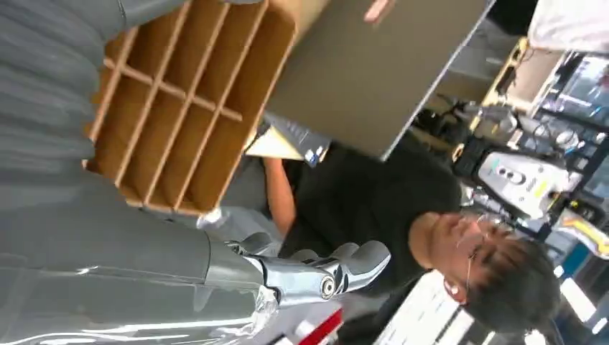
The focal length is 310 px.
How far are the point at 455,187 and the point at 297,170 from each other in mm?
449

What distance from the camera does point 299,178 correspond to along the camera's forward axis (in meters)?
0.956

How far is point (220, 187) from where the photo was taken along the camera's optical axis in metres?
0.300

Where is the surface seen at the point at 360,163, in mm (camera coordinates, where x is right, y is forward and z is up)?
(159, 900, 32)

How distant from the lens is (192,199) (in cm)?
31.3

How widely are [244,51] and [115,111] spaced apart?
116mm

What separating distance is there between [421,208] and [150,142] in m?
0.691

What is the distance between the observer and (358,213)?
84.5 centimetres

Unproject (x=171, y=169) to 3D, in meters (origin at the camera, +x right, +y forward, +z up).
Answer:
(-0.126, 0.291, 0.004)

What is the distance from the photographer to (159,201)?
29.2 cm

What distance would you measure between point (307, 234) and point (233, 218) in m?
0.218

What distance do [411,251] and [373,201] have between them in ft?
0.518

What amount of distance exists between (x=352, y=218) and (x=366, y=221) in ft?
0.133

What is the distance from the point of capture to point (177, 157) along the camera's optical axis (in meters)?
0.288

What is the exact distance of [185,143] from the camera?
0.932ft

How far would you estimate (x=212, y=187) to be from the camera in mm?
304

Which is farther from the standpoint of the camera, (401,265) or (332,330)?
(332,330)

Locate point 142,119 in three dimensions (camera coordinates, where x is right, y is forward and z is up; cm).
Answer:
(-12.8, 24.4, 4.4)

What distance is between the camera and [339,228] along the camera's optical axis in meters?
0.851
